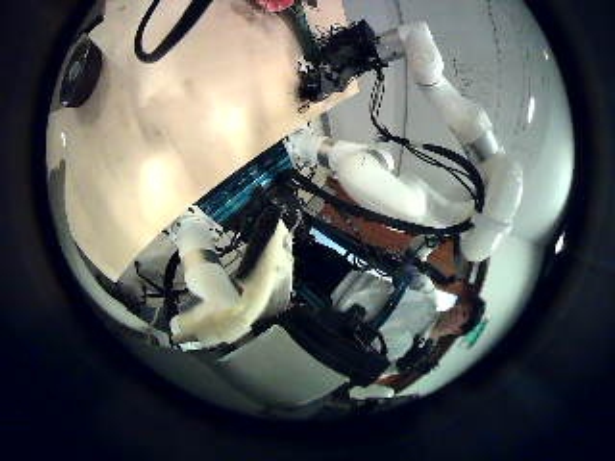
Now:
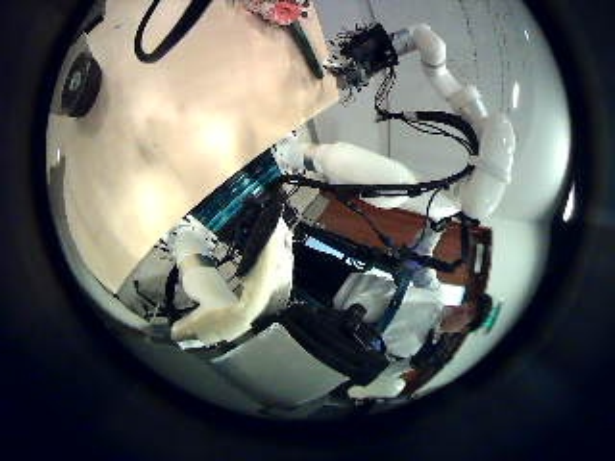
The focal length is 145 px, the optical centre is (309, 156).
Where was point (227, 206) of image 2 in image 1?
[233, 197]
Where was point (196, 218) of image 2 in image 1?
[201, 208]
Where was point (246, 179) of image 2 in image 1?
[255, 171]
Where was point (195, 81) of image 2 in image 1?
[203, 64]
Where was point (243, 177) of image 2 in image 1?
[251, 169]
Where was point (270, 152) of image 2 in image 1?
[281, 144]
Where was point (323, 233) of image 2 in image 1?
[327, 226]
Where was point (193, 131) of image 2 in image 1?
[199, 119]
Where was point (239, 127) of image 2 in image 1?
[250, 116]
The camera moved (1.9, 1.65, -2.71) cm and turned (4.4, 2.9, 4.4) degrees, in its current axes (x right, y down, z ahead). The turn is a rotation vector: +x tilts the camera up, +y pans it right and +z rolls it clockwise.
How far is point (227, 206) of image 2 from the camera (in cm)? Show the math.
Same point in image 1: (233, 197)
Lens distortion: too large to triangulate
Estimated depth ≈ 40.8 cm
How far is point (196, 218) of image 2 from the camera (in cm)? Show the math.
Same point in image 1: (201, 208)
Lens distortion: too large to triangulate
Estimated depth ≈ 32.8 cm
